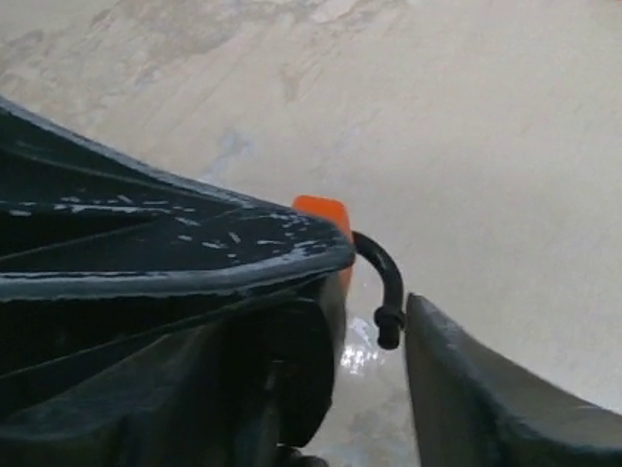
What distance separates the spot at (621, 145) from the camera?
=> That's 35.0cm.
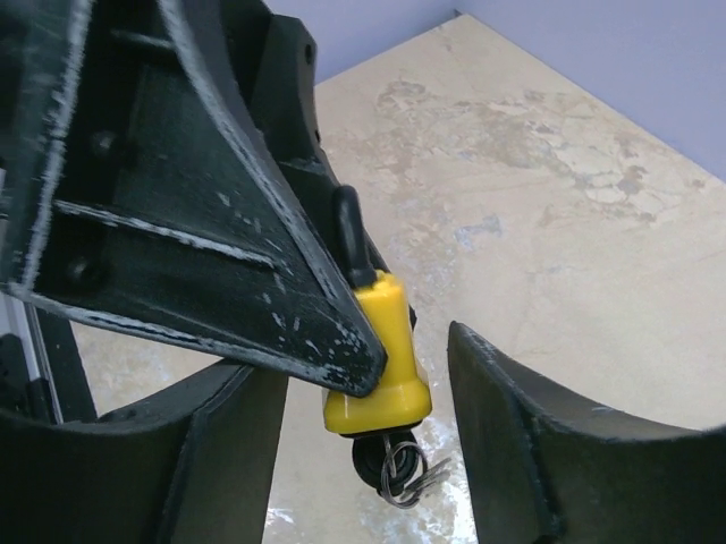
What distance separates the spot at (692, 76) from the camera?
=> That's 47.4cm.
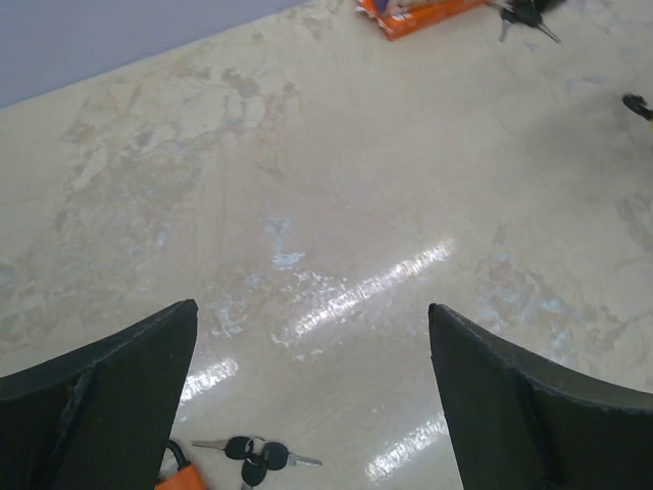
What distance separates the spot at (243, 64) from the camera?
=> That's 45.9cm.
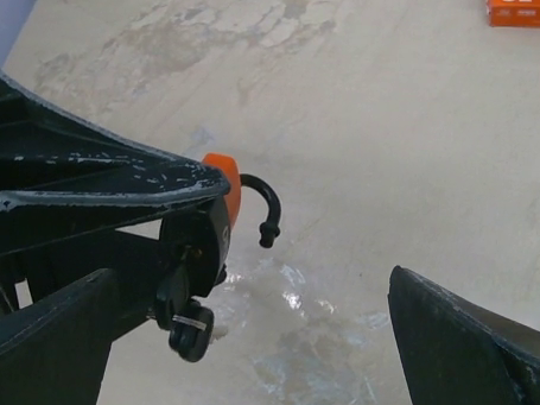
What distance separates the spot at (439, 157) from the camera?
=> That's 39.0cm.
